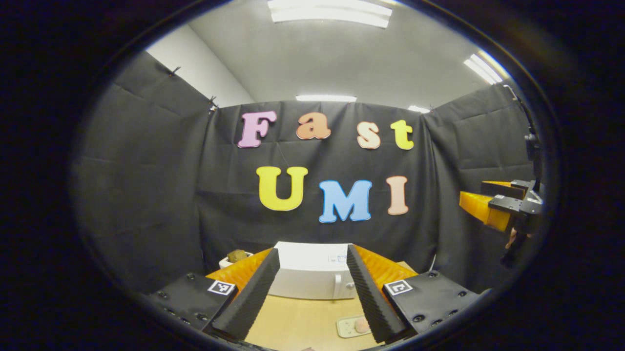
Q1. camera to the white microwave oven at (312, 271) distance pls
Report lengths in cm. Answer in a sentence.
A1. Measured from the camera, the white microwave oven at (312, 271) is 53.5 cm away.

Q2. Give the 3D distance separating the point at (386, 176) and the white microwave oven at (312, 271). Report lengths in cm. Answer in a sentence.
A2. From the point at (386, 176) to the white microwave oven at (312, 271) it is 90.7 cm.

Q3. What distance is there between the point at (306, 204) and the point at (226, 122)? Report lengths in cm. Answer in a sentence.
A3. The point at (226, 122) lies at a distance from the point at (306, 204) of about 111.5 cm.

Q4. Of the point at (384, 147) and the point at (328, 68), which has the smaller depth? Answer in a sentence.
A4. Comparing the point at (384, 147) and the point at (328, 68), the smaller distance from the camera belongs to the point at (384, 147).

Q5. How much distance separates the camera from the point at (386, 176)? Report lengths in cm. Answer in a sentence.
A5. The camera sees the point at (386, 176) at a depth of 108.7 cm.

